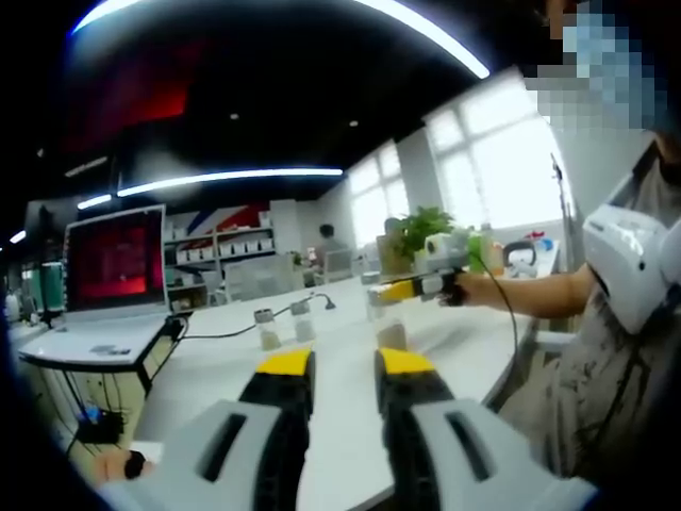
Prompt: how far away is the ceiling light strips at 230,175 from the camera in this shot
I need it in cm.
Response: 324.8 cm

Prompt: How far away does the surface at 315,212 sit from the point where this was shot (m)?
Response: 5.737 m

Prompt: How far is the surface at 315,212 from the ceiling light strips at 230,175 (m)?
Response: 2.758 m

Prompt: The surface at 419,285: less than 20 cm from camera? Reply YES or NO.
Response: NO

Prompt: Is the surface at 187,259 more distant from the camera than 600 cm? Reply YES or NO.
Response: NO

